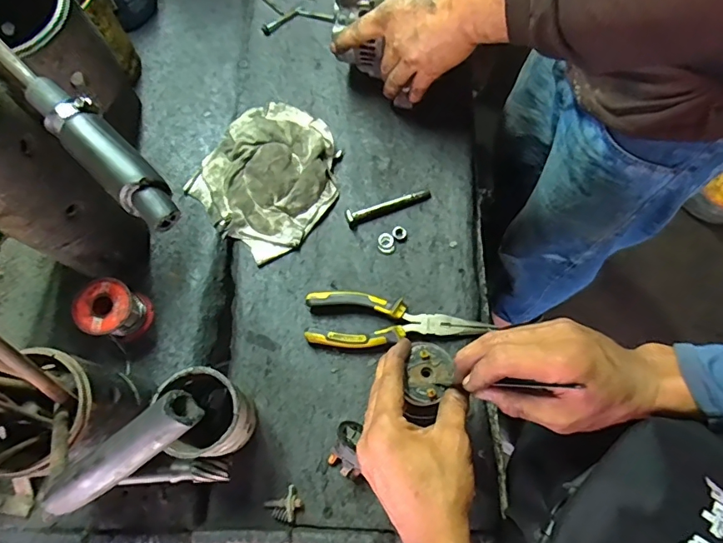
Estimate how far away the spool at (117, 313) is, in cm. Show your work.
Edges: (71, 310), (154, 310)
Actual size across the line of sight ≈ 8.3 cm
Size in pixels = 154 − 71 = 83 px
Focal length ≈ 470 px
Depth = focal length × actual size / size in pixels = 470 × 8.3 / 83 = 47.0 cm
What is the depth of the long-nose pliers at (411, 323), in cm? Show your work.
Edges: (312, 309), (490, 324)
Actual size across the line of sight ≈ 18.7 cm
Size in pixels = √((490 − 312)² + (324 − 309)²) = 179 px
Depth = focal length × actual size / size in pixels = 470 × 18.7 / 179 = 49.1 cm
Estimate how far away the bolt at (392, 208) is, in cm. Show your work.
Edges: (346, 221), (428, 190)
Actual size across the line of sight ≈ 10.0 cm
Size in pixels = √((428 − 346)² + (221 − 190)²) = 88 px
Depth = focal length × actual size / size in pixels = 470 × 10.0 / 88 = 53.4 cm
